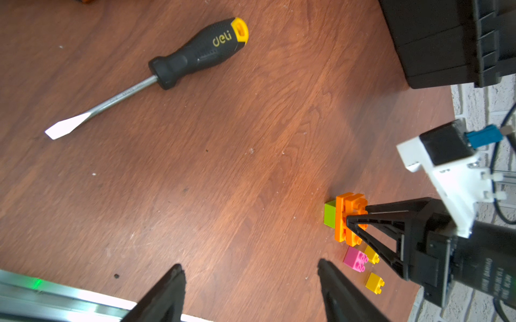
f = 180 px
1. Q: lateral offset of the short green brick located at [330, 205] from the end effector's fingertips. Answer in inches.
right by 4.5 inches
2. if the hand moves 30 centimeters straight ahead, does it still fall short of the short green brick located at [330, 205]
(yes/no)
no
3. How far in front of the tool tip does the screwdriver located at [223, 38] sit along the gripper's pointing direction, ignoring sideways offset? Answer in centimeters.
11.4 centimeters
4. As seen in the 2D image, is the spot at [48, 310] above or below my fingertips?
below
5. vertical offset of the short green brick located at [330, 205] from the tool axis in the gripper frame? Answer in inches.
down by 3.5 inches
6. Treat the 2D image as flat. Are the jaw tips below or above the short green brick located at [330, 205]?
below
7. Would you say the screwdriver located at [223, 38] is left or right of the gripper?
left
